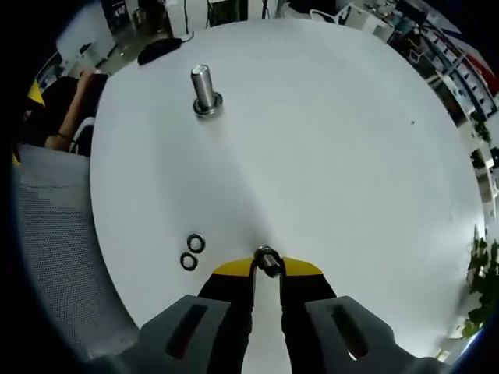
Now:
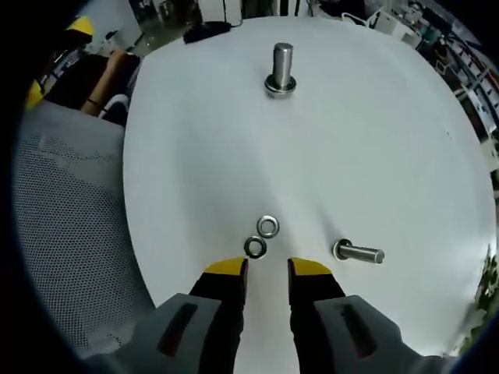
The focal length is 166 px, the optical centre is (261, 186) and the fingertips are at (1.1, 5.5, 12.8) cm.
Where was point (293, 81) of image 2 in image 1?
[219, 98]
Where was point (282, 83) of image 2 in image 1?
[208, 104]
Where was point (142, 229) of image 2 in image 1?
[114, 246]
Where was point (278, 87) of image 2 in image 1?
[204, 108]
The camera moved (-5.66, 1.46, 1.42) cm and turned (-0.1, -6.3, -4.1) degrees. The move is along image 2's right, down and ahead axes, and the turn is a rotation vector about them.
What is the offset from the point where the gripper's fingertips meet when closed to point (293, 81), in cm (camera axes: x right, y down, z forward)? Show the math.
Match in image 1: (219, 98)
Lens distortion: too large to triangulate
Depth ≈ 15.7 cm
Right of the camera ≈ 3.6 cm
Down from the camera ≈ -11.9 cm
From the fingertips = (right, down, depth) − fingertips = (3.6, -11.9, 15.7) − (1.1, 5.5, 12.8) = (2.5, -17.4, 2.9) cm
If I closed now, would that point be between the fingertips? no
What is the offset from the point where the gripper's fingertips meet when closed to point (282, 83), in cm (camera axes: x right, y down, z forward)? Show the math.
Match in image 1: (208, 104)
Lens distortion: too large to triangulate
Depth ≈ 15.1 cm
Right of the camera ≈ 2.2 cm
Down from the camera ≈ -11.0 cm
From the fingertips = (right, down, depth) − fingertips = (2.2, -11.0, 15.1) − (1.1, 5.5, 12.8) = (1.1, -16.5, 2.3) cm
If I closed now, would that point be between the fingertips? no
